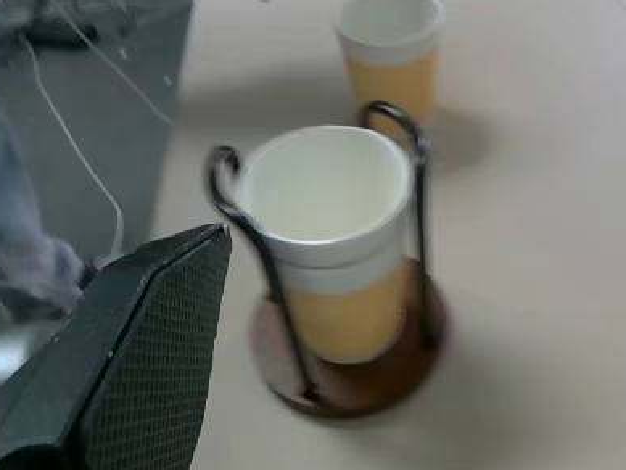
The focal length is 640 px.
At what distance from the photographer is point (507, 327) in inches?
13.16

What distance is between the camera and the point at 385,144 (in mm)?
259

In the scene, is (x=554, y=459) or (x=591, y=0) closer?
(x=554, y=459)

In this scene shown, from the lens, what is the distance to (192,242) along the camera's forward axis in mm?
93

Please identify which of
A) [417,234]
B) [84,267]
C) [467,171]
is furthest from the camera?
[84,267]

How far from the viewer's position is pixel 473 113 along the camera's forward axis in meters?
0.45

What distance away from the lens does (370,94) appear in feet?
1.39

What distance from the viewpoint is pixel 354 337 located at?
0.996ft

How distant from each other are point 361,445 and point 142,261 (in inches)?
9.73

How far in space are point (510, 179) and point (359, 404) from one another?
0.18 metres

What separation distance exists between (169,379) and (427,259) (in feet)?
0.68

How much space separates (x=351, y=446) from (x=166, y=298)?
0.813ft

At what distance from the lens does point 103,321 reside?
0.242 ft

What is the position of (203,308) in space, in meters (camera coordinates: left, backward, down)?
(0.015, -0.094, 0.010)

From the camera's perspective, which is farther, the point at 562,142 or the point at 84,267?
the point at 84,267

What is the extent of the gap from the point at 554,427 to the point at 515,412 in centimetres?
1.9

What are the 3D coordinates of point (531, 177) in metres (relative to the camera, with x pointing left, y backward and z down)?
(-0.143, -0.401, -0.037)

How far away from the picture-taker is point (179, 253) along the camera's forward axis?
3.47 inches

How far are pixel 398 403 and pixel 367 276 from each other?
0.09 metres

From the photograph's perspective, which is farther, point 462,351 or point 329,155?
point 462,351

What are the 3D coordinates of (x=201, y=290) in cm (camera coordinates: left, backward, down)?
(1.5, -9.3, 0.8)

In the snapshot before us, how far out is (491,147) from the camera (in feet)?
1.39

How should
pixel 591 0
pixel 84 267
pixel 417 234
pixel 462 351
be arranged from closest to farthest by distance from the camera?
pixel 417 234 → pixel 462 351 → pixel 591 0 → pixel 84 267
